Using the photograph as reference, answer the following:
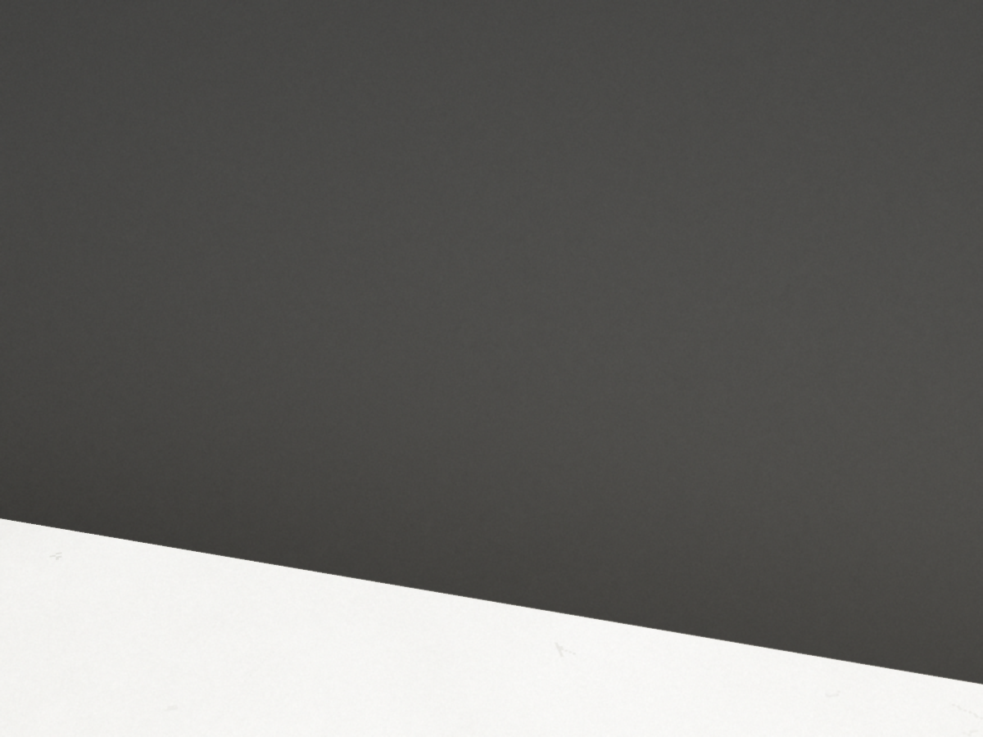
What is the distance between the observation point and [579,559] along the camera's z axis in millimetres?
210

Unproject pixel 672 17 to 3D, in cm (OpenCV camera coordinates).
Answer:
(2.1, -4.1, 16.6)

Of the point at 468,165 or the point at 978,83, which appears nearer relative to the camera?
the point at 978,83

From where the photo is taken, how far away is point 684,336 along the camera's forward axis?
18.6 centimetres

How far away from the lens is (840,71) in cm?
16.4

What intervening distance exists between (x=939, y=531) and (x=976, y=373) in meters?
0.025

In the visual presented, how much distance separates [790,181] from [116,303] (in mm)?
99

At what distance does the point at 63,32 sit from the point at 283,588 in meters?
0.088

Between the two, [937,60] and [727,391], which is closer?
[937,60]

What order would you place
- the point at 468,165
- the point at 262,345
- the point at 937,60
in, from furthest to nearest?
the point at 262,345, the point at 468,165, the point at 937,60

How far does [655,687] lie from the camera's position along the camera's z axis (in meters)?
0.202

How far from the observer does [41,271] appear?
20.9 centimetres

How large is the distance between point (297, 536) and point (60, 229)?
5.8 centimetres

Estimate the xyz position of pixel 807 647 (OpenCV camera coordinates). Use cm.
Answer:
(4.6, 4.0, 20.7)

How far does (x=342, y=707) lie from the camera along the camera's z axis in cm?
20.0

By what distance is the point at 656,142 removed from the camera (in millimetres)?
174

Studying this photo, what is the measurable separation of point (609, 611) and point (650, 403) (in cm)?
3.8

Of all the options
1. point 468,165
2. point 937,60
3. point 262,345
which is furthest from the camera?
point 262,345

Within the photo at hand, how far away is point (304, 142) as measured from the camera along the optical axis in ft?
0.613

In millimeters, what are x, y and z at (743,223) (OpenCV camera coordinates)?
(31, -18, 176)

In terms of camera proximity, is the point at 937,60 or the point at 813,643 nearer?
the point at 937,60

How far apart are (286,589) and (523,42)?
9.5 centimetres

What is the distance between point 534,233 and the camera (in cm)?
18.5
